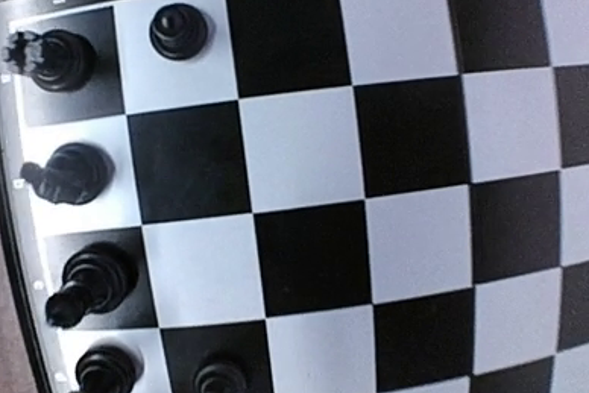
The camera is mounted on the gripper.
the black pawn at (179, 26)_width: 0.016 meters
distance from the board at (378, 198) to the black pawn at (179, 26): 0.072 meters
